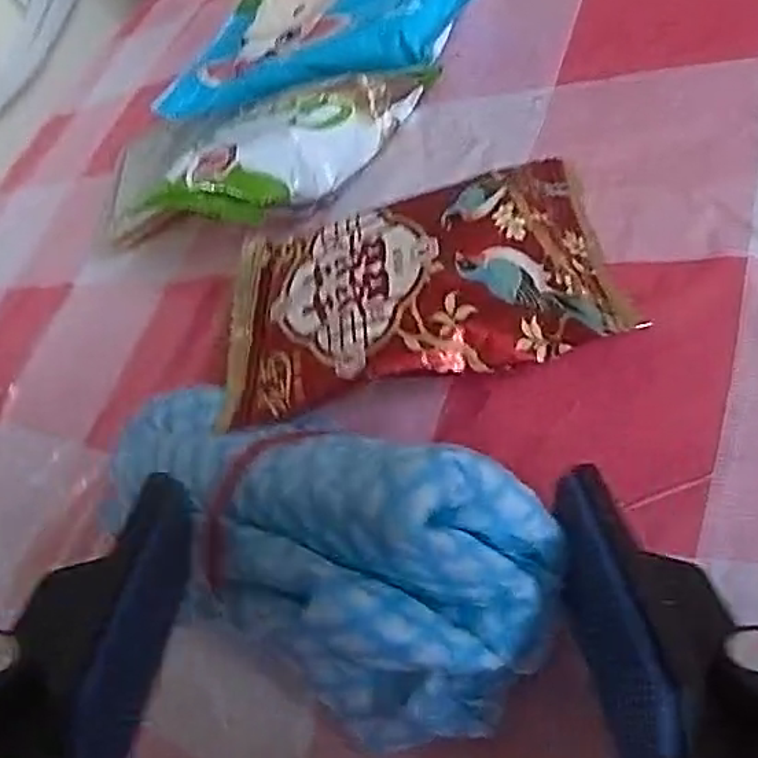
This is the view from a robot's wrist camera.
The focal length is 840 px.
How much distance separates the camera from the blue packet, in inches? 9.5
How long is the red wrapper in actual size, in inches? 3.2
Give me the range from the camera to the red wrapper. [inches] 6.2
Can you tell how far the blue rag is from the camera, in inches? 3.9
